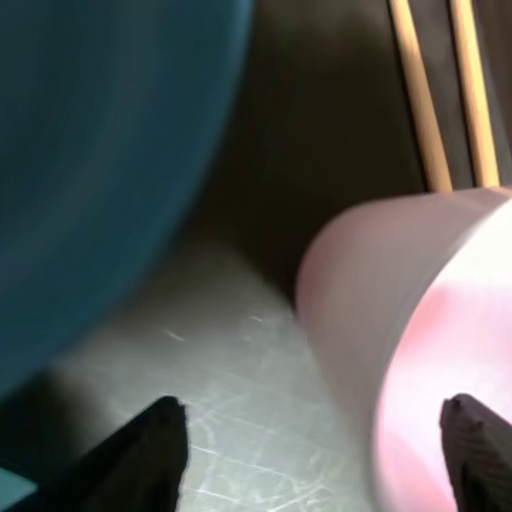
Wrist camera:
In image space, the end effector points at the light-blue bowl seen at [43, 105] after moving up.
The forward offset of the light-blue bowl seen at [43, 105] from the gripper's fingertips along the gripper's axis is 5.8 cm.
